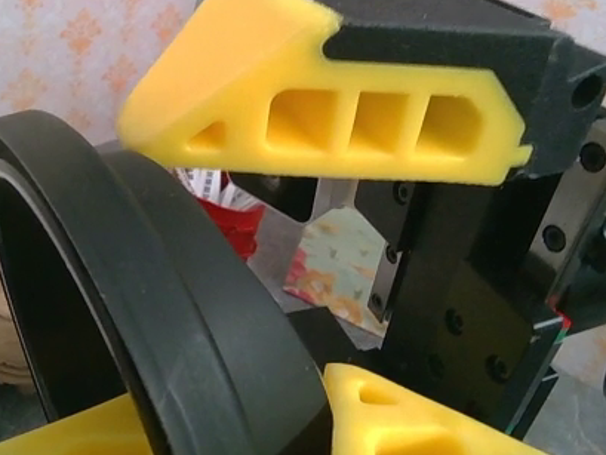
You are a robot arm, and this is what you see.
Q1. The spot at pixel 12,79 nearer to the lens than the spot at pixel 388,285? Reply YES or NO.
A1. NO

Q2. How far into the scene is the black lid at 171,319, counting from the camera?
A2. About 0.057 m

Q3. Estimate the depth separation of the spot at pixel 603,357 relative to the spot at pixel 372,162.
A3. About 0.600 m

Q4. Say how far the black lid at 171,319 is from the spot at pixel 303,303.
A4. About 0.572 m

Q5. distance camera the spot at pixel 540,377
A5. About 0.138 m

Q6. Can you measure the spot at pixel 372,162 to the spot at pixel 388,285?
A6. About 0.093 m

